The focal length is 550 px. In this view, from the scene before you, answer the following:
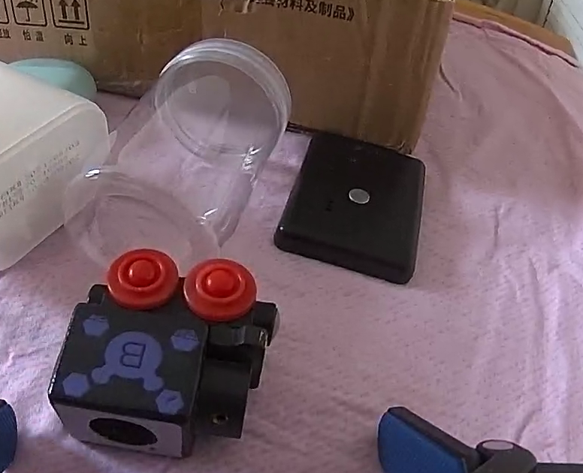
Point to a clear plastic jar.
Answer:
[196,141]

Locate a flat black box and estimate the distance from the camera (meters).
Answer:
(350, 209), 0.208 meters

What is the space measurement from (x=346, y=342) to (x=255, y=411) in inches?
1.52

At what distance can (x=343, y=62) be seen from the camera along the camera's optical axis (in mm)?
218

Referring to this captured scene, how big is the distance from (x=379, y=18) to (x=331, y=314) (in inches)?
4.40

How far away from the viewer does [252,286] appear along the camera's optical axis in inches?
5.85

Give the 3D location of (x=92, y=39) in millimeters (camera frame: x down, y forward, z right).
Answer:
(-94, 238, -89)

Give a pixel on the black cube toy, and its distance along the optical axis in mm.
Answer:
[136, 374], 126 mm

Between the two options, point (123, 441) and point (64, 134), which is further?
point (64, 134)

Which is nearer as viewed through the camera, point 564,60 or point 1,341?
point 1,341

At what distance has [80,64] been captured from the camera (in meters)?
0.25

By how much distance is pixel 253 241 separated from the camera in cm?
20.1

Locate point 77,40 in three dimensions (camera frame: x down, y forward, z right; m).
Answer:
(-0.094, 0.239, -0.097)

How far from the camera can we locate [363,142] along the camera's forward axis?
23.9 centimetres

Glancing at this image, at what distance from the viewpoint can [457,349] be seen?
17.9cm

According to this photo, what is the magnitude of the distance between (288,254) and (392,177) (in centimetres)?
5.8

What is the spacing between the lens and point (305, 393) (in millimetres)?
160

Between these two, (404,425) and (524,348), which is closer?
(404,425)

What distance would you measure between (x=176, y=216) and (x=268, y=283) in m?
0.05

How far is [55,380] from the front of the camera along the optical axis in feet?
0.40
